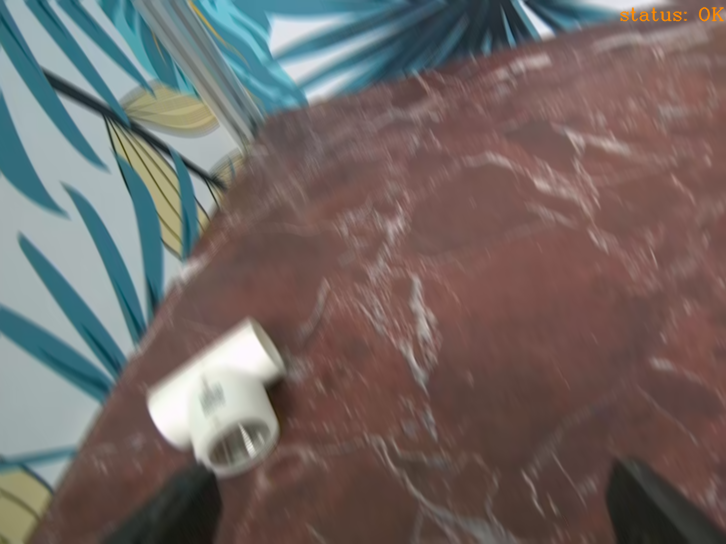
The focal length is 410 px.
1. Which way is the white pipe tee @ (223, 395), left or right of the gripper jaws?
Left.
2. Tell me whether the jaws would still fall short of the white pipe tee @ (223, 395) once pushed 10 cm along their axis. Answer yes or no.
No
